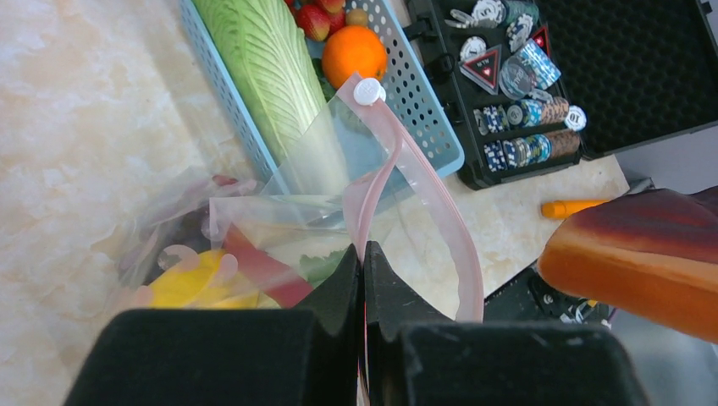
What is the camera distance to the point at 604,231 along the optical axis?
141mm

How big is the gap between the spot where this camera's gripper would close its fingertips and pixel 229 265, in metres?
0.143

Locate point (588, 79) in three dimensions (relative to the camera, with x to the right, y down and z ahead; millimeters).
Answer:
(350, -194, 569)

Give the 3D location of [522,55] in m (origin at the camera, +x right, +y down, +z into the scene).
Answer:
(0.227, -0.212, 0.521)

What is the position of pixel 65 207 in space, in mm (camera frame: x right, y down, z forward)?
(-264, 4, 319)

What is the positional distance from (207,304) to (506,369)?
0.818 feet

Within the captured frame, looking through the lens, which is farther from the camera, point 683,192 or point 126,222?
point 683,192

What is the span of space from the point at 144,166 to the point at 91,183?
46 millimetres

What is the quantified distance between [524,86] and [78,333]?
582 millimetres

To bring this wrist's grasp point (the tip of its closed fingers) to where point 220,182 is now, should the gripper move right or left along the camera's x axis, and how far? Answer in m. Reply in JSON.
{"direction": "left", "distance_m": 0.147}

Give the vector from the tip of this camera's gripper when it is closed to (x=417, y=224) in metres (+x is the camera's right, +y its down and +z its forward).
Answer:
(0.068, 0.008, 0.322)

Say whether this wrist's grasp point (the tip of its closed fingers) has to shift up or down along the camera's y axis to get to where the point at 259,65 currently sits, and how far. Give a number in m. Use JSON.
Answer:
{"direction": "up", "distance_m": 0.137}

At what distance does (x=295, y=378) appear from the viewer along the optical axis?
30 millimetres

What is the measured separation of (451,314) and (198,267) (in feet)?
1.067

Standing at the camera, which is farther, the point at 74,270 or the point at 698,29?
the point at 698,29

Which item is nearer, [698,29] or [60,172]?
[60,172]

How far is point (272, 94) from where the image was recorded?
32.1 centimetres

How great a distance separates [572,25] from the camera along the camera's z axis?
576mm

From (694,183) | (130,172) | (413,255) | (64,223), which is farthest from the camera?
(694,183)

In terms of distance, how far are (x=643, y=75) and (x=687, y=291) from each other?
586 millimetres

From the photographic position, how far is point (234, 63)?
1.043 ft

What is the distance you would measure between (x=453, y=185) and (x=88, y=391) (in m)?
0.500

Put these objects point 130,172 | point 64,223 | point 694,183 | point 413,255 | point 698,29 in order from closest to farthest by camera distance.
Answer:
point 64,223 → point 130,172 → point 413,255 → point 698,29 → point 694,183

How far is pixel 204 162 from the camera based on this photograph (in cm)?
37.6

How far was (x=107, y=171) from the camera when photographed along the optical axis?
0.338m

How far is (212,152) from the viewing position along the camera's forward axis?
0.382m

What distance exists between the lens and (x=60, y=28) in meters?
0.345
